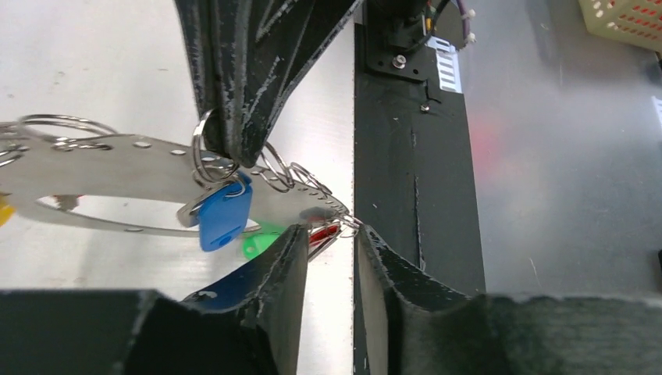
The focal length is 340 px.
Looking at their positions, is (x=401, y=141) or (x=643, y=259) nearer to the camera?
(x=401, y=141)

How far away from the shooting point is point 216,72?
9.2cm

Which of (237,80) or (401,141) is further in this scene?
(401,141)

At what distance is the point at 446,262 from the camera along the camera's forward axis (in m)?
0.304

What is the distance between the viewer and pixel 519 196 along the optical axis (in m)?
0.354

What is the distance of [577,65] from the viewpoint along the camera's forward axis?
453 millimetres

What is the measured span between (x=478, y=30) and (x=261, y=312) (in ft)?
1.488

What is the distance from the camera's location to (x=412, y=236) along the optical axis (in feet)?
0.991

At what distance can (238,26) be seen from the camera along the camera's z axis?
85mm

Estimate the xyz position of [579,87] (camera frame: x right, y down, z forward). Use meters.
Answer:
(0.320, -0.135, 0.440)

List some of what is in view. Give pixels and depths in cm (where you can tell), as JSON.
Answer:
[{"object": "blue tag", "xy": [225, 223], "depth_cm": 12.6}, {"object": "keyring", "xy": [117, 160]}]

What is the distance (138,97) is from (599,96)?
1.778ft

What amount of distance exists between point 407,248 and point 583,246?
0.705 feet

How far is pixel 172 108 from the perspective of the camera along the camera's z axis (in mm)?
270

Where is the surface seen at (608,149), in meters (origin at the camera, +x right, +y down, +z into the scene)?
(0.344, -0.052, 0.422)

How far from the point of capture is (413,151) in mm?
329

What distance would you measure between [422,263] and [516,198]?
0.451ft

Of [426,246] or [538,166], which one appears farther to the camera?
[538,166]
